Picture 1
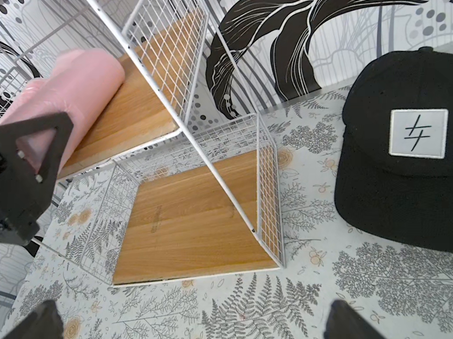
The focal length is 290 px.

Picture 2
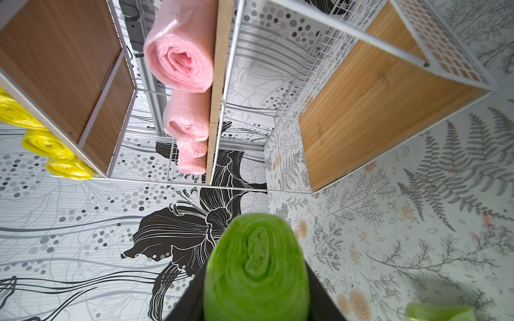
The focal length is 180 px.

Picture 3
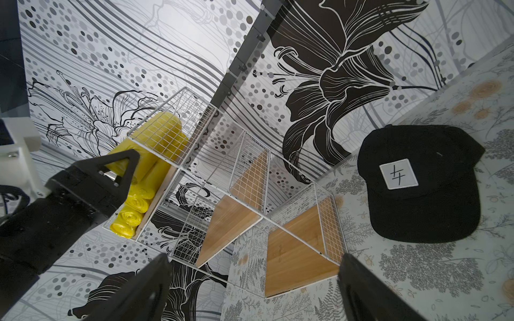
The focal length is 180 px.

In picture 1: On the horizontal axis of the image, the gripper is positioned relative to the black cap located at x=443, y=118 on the left.
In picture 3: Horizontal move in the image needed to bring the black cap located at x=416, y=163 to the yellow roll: left.
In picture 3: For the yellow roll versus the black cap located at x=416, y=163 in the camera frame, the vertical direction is down.
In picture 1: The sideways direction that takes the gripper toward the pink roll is left.
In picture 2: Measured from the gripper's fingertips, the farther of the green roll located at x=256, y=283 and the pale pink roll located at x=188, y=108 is the pale pink roll.
